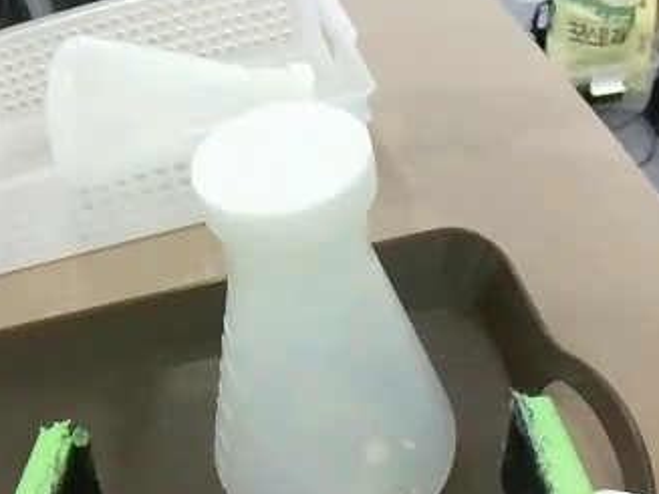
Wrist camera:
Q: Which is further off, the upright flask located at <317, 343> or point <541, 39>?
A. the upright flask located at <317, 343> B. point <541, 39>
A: B
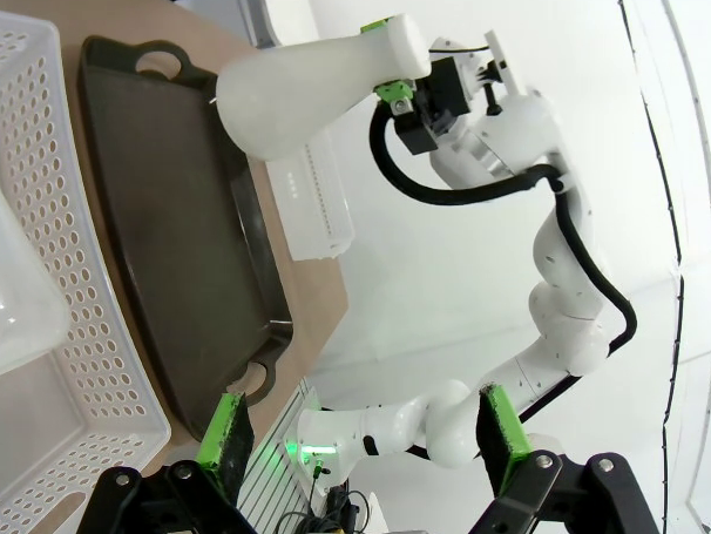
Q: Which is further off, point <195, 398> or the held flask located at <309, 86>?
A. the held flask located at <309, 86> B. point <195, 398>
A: B
